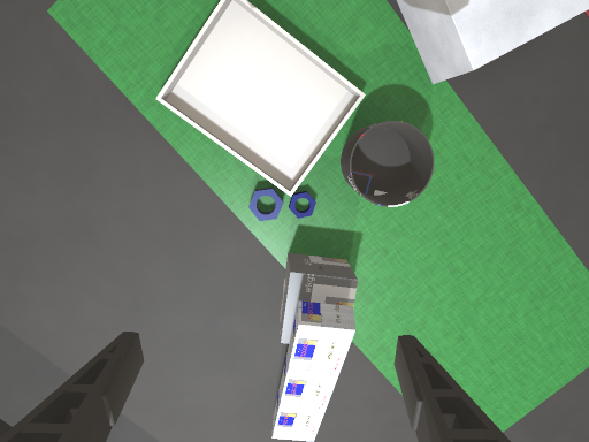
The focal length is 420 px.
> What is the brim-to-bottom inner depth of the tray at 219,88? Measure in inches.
0.8 inches
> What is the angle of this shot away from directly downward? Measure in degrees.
11°
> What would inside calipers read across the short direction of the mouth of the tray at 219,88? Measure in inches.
4.7 inches
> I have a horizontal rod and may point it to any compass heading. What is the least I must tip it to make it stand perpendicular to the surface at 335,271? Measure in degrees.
0°
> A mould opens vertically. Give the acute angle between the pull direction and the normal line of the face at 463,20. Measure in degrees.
0°
